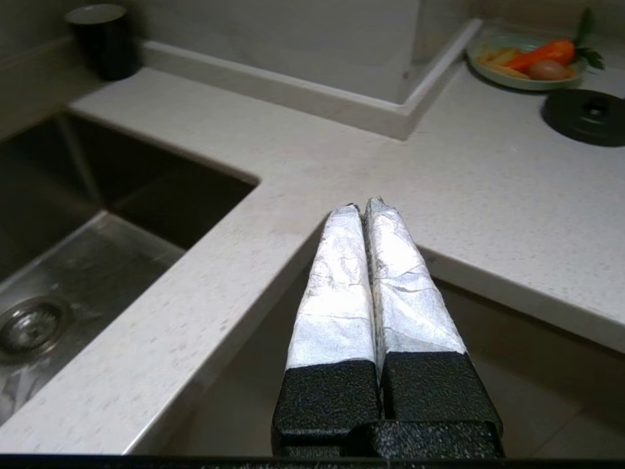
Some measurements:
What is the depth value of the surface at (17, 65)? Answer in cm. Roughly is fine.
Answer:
56 centimetres
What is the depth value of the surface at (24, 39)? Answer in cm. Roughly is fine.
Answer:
56 centimetres
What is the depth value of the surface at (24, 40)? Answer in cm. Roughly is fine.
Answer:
56 centimetres
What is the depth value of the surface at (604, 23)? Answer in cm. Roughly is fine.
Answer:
66 centimetres
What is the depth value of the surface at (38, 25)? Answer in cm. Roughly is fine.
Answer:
56 centimetres
